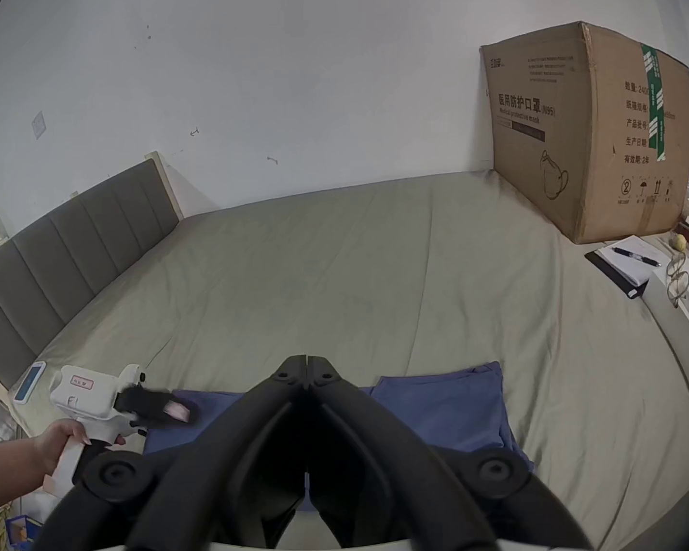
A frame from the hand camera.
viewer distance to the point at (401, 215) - 778 mm.
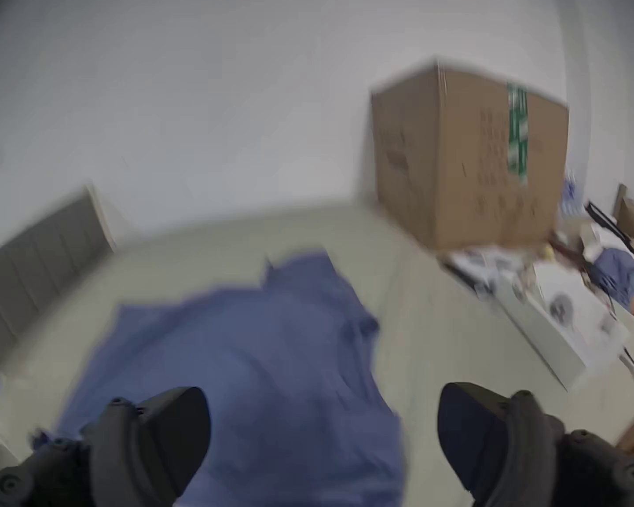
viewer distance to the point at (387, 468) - 216 mm.
